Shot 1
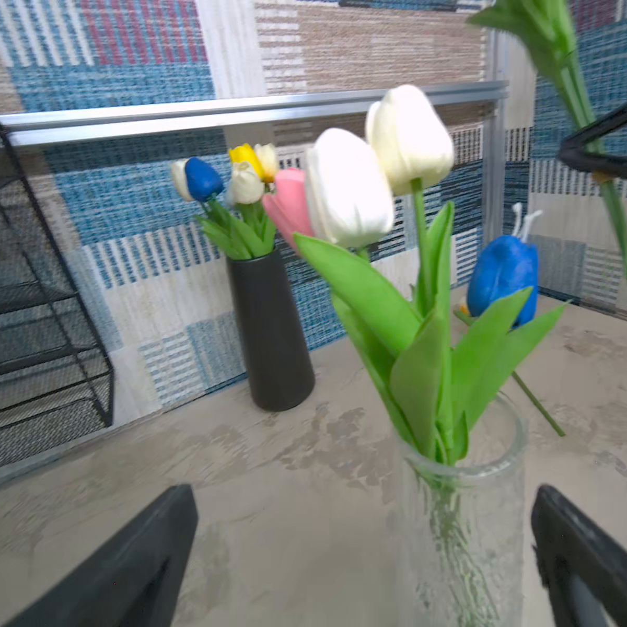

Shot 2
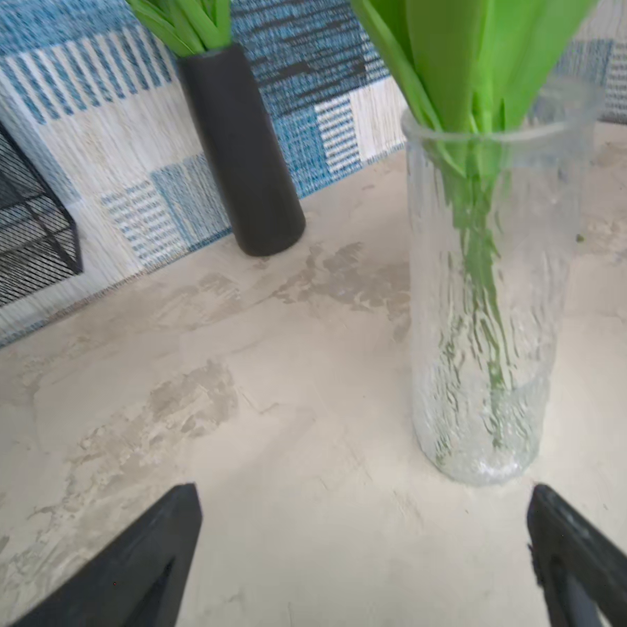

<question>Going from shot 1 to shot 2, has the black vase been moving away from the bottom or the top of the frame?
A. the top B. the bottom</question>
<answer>B</answer>
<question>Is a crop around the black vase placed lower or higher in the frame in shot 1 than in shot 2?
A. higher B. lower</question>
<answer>B</answer>
